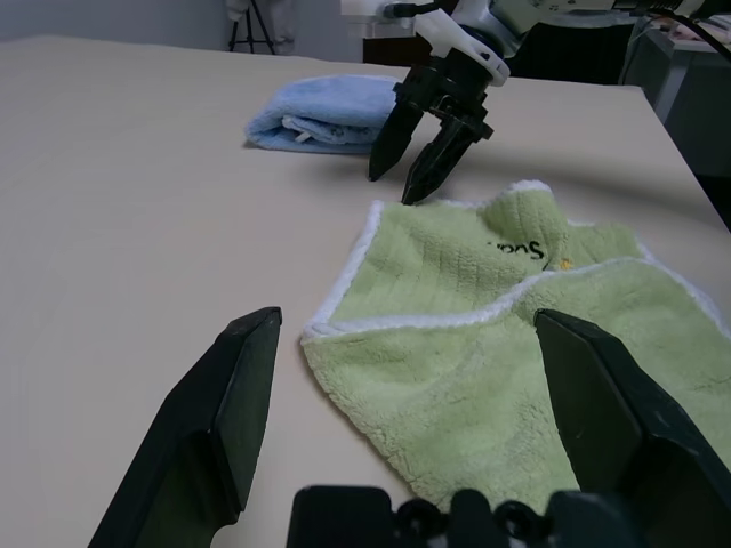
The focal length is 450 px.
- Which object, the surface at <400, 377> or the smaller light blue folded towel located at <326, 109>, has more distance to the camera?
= smaller light blue folded towel located at <326, 109>
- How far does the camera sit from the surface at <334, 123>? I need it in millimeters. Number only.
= 423
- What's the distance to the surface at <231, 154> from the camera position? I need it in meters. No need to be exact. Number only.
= 0.42
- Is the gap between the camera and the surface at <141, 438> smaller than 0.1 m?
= no
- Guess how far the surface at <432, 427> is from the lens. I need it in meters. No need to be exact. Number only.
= 0.18
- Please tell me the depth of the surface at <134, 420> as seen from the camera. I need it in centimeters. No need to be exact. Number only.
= 20
